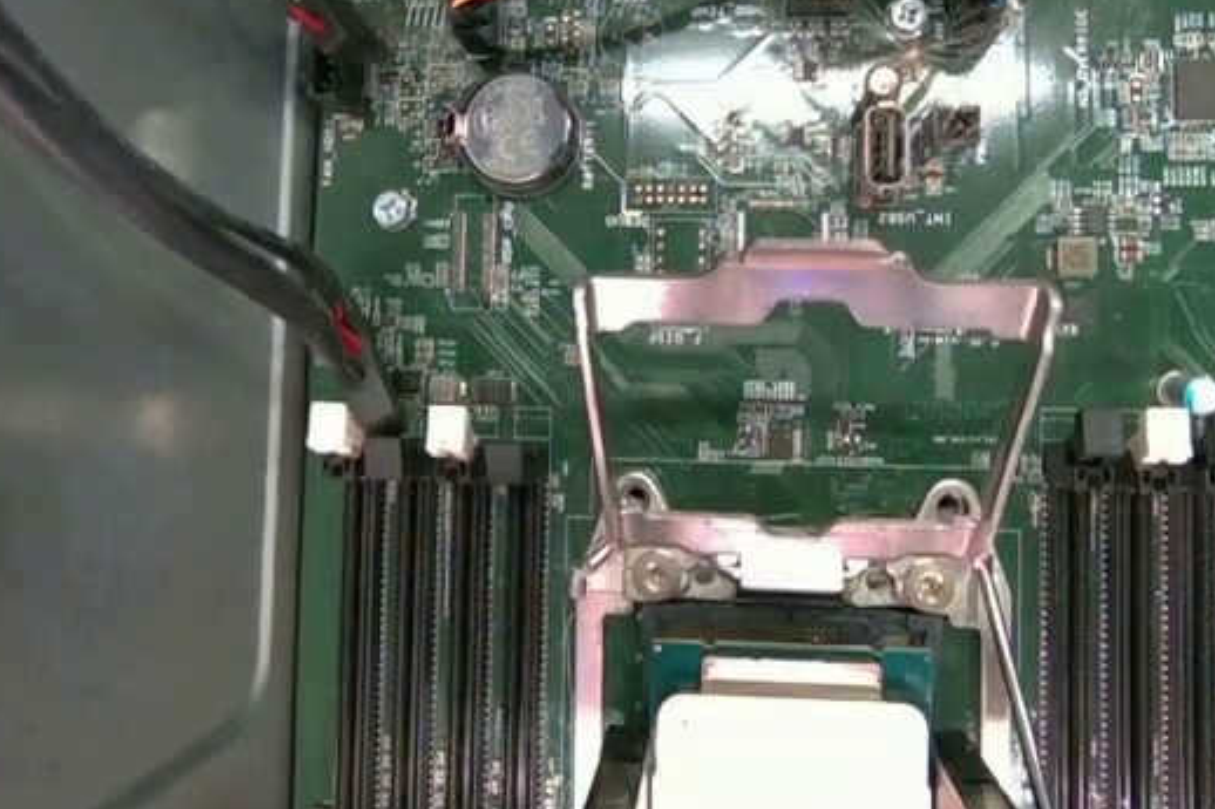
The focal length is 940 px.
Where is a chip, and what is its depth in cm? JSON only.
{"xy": [1206, 83], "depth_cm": 16.3}
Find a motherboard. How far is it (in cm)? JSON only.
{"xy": [1169, 144], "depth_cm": 16.3}
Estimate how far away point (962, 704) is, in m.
0.159
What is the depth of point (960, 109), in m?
0.155
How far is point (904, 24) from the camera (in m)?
0.168
